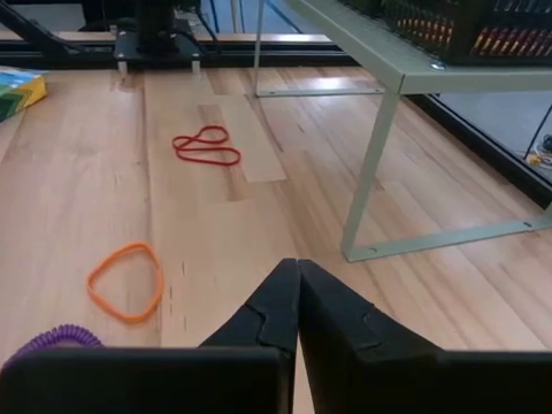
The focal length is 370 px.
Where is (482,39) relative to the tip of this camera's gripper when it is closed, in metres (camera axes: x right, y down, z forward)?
(0.109, -0.114, 0.104)

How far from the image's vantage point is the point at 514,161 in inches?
16.58

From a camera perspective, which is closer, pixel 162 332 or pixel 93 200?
pixel 162 332

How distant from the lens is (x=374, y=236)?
1.084 feet

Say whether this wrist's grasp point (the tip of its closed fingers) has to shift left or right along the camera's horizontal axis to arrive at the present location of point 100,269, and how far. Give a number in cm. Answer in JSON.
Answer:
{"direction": "left", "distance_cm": 13.7}

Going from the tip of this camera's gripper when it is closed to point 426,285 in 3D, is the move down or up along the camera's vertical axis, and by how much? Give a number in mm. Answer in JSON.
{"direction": "down", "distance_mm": 42}

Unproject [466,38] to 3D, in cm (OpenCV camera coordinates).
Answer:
(10.7, -9.5, 21.1)

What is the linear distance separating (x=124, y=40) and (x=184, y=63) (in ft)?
0.331

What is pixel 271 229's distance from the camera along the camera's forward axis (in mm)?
323

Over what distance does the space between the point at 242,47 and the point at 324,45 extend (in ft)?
0.513

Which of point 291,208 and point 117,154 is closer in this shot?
point 291,208

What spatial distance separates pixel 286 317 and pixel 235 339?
0.012m

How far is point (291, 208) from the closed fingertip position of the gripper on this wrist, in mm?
238

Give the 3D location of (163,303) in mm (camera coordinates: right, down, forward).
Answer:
(-77, 66, 254)

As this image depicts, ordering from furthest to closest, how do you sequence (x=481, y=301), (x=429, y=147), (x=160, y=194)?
(x=429, y=147) > (x=160, y=194) > (x=481, y=301)

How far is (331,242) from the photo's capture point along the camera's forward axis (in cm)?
31.8

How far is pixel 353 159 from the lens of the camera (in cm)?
42.7

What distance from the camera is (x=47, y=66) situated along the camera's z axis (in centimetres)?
52.8

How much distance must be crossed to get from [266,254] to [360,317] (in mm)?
233

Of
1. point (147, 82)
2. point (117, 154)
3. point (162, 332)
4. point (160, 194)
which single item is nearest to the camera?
point (162, 332)

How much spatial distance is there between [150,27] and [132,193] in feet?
1.061

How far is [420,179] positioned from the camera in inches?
16.02

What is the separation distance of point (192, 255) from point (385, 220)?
0.179m

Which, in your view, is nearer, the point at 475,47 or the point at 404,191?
the point at 475,47

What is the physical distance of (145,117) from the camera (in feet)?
1.474

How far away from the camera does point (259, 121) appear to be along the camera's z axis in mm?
472

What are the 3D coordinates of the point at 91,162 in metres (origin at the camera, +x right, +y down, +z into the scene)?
(-0.185, -0.044, 0.369)
